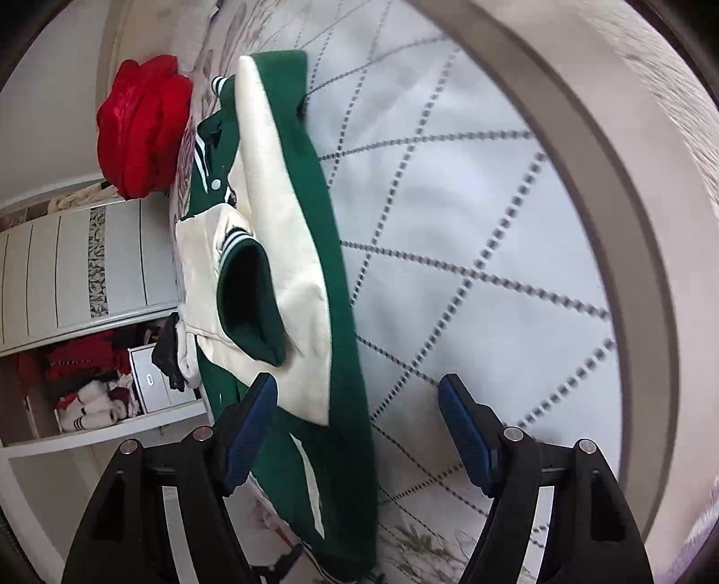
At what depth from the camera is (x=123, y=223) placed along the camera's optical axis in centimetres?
163.6

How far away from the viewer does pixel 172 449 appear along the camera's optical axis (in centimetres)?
6.0

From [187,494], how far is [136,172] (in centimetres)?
128.3

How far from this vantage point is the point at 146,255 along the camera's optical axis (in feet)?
5.616

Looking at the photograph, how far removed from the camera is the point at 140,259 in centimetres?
167.6

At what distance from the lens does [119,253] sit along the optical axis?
157.6cm

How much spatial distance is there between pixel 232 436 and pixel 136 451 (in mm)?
34

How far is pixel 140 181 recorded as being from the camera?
84.5cm

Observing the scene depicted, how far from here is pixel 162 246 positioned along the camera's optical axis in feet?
5.910

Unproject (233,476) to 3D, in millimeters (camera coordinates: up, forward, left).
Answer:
(-52, 60, 35)

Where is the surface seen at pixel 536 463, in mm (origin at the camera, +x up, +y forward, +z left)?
(-45, 54, -49)

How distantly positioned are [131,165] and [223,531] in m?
1.300

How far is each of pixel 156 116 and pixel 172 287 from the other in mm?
1433

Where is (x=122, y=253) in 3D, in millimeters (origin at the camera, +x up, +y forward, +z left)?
(338, 1593, 1854)

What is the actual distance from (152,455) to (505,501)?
99mm

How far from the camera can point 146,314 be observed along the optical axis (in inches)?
64.46

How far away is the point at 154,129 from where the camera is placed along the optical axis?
70.3cm
